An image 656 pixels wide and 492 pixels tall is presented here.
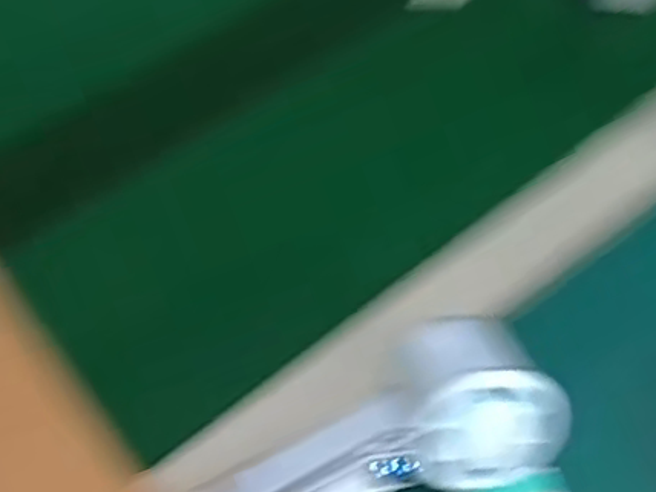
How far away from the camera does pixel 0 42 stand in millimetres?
634

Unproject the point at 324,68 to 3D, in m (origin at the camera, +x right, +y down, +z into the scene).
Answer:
(-0.001, -0.133, 0.675)

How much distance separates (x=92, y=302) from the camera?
0.643m

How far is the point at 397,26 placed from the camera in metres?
0.660

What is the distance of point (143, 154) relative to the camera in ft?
2.187

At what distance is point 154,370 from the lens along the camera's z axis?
0.648 metres

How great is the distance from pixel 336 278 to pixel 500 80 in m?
0.193

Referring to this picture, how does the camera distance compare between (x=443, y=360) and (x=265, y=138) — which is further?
(x=265, y=138)

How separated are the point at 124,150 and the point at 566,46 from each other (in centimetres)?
32.4

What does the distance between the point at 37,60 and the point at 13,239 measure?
4.93 inches

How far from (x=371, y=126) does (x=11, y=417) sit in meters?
0.320

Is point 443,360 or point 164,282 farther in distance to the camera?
point 164,282

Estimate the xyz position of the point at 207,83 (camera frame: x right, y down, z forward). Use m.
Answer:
(-0.087, -0.119, 0.675)

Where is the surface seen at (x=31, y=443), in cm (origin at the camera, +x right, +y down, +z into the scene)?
(-18.6, 12.6, 57.9)

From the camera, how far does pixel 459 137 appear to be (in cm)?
66.1

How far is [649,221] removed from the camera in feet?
1.519

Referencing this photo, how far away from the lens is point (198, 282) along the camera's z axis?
0.669 meters

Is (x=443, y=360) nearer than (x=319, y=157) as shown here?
Yes

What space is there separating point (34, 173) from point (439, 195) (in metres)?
0.286

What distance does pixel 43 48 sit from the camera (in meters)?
0.647

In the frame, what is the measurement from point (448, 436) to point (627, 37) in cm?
35.4
